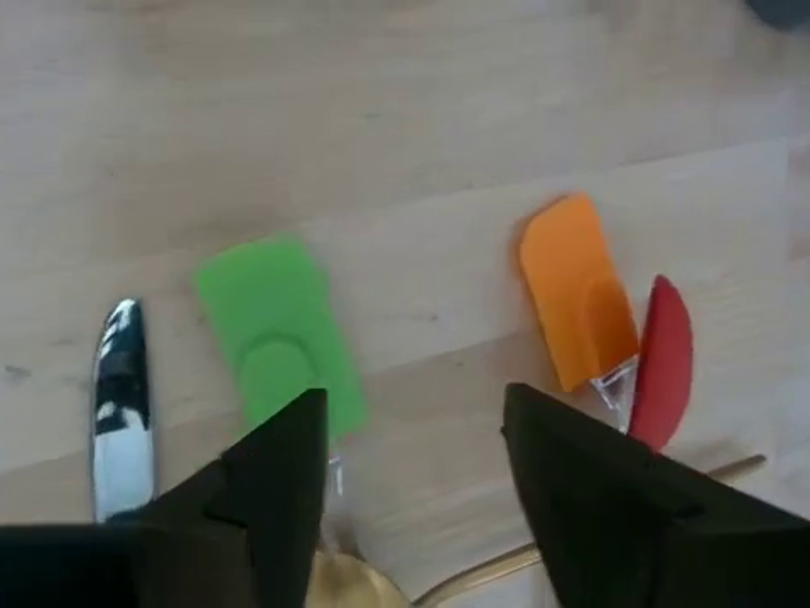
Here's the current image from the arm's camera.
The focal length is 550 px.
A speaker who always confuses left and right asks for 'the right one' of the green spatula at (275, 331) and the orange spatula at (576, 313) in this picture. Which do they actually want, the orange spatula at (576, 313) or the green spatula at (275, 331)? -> the green spatula
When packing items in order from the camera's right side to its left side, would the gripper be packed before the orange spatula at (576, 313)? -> no
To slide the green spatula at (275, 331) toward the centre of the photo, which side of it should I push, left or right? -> left
